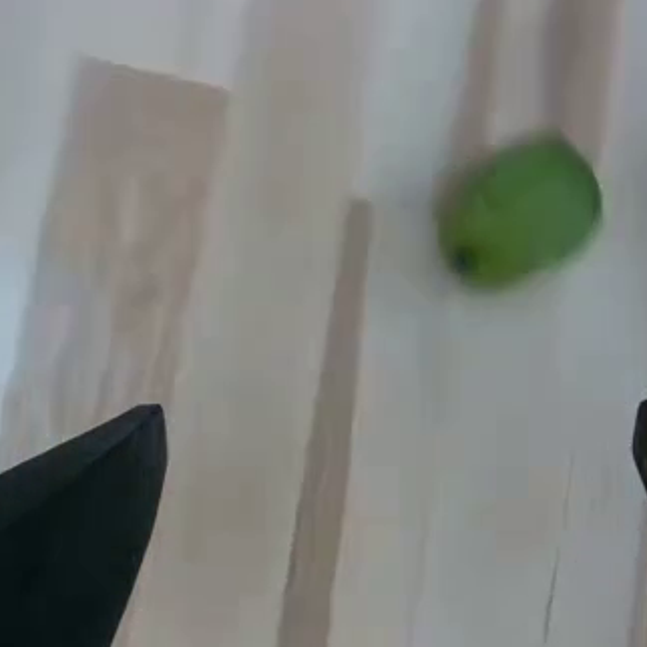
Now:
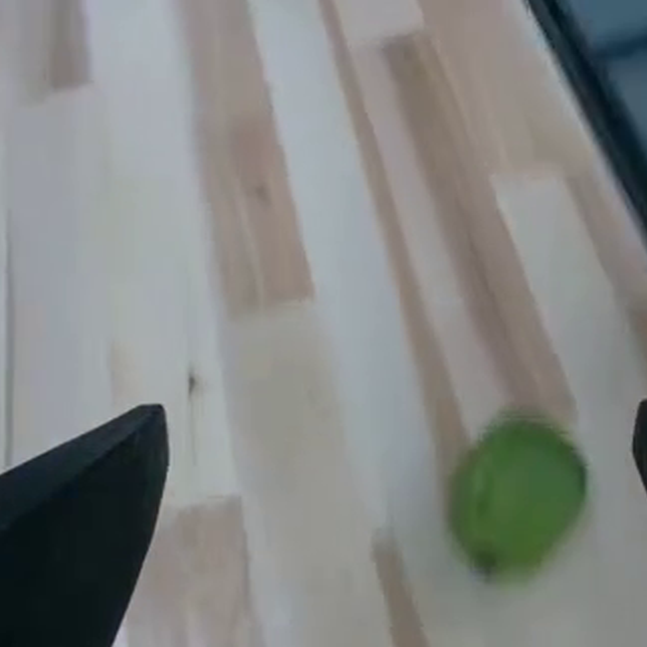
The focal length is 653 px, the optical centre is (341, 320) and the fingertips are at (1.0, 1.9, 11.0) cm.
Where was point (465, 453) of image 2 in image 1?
[478, 154]
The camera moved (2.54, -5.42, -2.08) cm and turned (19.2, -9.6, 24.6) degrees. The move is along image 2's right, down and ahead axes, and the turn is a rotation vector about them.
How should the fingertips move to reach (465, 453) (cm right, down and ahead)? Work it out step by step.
Same point in image 1: (478, 154)
Lens distortion: small
Without the rotation = (478, 154) rotated by (-19.2, 9.6, -24.6) degrees = (550, 303)
Disparity in y = 303 - 453 = -150 px
Pixels from centre = 303 - 320 = -17 px
Depth = (focal length × move down - pixels from centre × move ahead) / disparity = (653 × (-5.42) - (-17) × (-2.08)) / (-150) = (-3539.26 - 35.36) / (-150) = -3574.62 / (-150) = 23.8 cm
Right of the camera = (x - centre x) × depth / focal length = (465 - 341) × 23.8 / 653 = 4.5 cm
Down from the camera = (y - centre y) × depth / focal length = (453 - 320) × 23.8 / 653 = 4.8 cm
From the fingertips = (right, down, depth) - fingertips = (4.5, 4.8, 23.8) - (1.0, 1.9, 11.0) = (3.5, 2.9, 12.8) cm
Between the fingers? no
